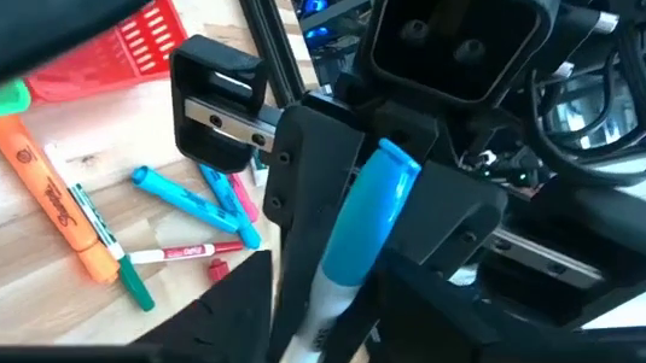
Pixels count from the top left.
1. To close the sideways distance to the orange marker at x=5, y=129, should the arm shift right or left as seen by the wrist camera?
left
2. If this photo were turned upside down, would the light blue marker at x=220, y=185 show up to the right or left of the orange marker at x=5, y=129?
left
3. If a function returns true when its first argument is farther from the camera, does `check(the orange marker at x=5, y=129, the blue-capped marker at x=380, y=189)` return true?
yes
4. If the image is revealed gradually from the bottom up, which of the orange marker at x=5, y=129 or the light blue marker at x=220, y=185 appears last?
the orange marker
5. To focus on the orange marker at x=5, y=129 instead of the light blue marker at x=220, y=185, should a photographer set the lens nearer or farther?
nearer
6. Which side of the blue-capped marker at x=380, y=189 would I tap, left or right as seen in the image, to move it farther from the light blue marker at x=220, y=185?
left
